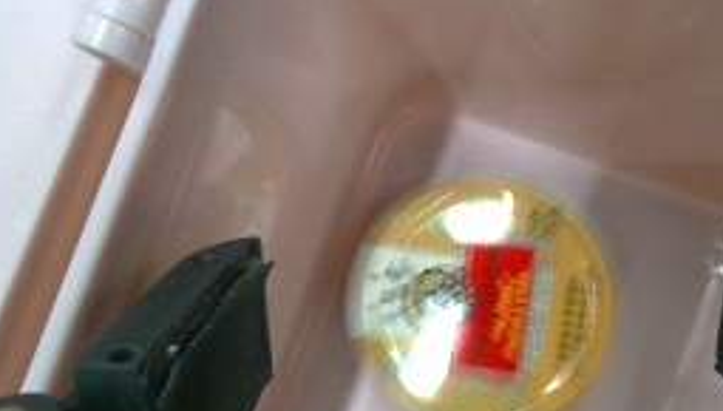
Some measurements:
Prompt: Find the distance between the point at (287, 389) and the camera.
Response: Estimated at 184 millimeters.

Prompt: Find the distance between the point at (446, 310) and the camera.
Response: Estimated at 163 millimeters.

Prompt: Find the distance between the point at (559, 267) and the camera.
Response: Estimated at 161 millimeters.

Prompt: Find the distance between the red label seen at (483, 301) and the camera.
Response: Estimated at 162 millimeters.

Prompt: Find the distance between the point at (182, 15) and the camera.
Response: Estimated at 83 millimeters.

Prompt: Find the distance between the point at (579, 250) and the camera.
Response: Estimated at 160 millimeters.

